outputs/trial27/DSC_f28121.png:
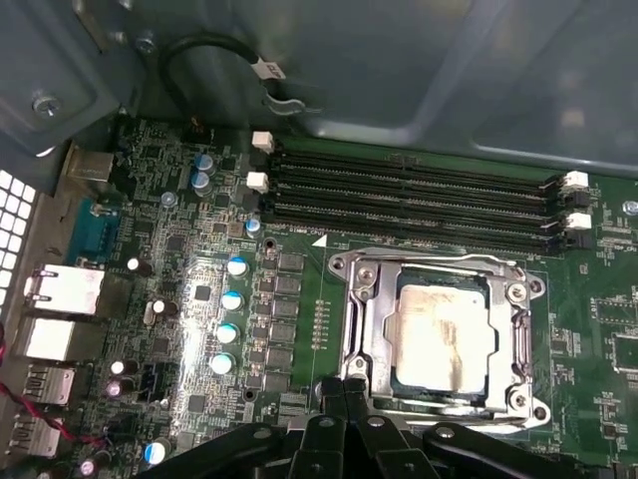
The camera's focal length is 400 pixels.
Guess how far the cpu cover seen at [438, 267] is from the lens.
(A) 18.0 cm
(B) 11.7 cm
A
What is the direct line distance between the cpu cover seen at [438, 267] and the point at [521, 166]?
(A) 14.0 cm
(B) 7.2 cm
B
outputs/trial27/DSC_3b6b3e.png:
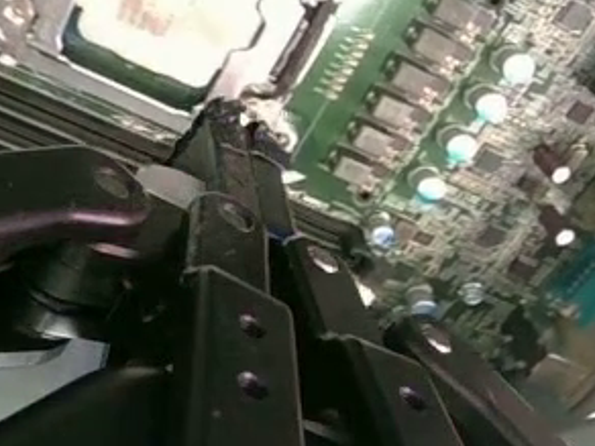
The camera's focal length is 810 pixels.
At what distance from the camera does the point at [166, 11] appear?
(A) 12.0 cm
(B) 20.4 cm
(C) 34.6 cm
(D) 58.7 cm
B
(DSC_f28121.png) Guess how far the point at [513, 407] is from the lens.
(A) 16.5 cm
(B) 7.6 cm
A
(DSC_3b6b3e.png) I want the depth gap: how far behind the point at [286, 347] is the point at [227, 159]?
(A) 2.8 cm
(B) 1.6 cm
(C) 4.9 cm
C
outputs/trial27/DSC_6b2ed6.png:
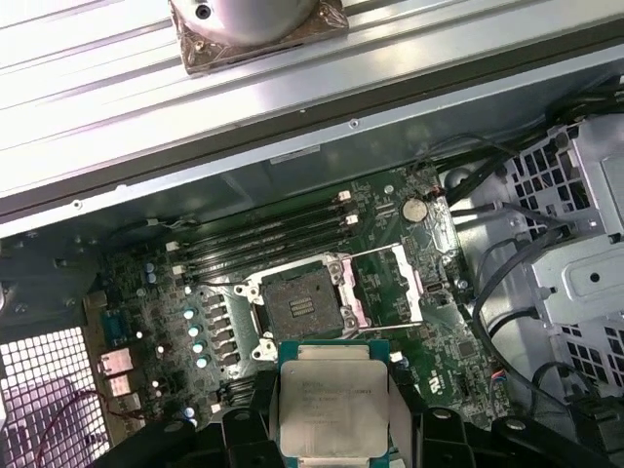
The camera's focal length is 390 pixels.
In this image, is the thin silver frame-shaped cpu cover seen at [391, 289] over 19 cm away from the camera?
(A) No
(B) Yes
B
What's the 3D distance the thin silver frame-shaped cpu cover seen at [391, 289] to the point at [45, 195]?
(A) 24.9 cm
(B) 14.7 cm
A
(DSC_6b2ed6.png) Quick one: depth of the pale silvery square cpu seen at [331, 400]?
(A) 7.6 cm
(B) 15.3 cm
B
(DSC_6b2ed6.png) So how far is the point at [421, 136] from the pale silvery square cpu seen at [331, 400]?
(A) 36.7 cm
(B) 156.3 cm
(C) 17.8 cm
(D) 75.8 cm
C
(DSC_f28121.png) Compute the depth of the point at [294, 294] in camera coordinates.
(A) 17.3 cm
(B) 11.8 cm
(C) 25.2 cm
A
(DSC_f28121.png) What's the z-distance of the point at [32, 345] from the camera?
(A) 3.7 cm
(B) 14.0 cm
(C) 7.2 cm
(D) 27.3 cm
B
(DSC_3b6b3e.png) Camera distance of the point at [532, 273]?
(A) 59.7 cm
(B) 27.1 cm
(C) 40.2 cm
B
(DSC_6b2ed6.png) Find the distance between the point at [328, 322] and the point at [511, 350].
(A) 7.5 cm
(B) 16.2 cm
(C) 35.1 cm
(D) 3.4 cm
B
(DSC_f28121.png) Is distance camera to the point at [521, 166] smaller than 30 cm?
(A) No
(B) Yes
B
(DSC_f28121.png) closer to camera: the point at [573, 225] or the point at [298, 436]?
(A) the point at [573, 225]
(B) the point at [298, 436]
B
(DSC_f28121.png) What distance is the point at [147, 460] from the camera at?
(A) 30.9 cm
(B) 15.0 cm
B
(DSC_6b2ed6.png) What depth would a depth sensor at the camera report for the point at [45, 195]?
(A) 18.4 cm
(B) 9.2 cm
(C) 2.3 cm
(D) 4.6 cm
A
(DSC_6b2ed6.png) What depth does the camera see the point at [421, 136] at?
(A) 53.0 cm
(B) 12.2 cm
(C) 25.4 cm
C
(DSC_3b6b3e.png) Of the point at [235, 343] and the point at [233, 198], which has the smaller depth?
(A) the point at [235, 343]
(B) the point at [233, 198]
A
